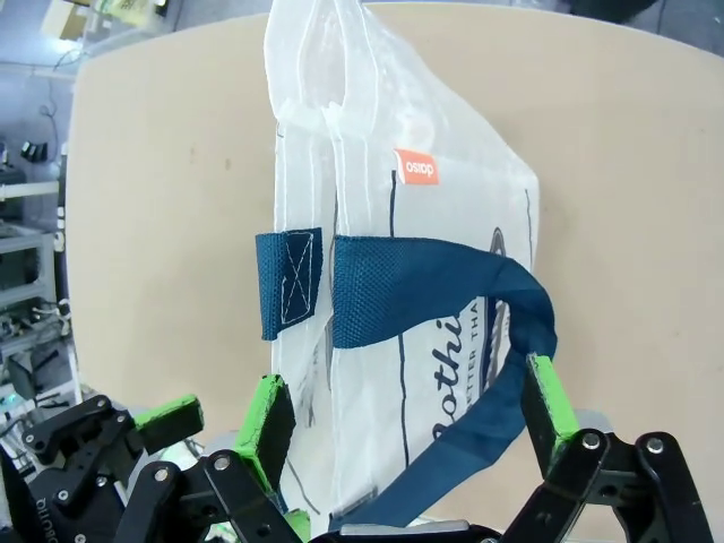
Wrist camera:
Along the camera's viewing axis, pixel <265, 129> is 430 mm out.
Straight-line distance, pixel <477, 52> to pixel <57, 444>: 444 mm.
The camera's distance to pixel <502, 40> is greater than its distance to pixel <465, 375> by 101 mm.
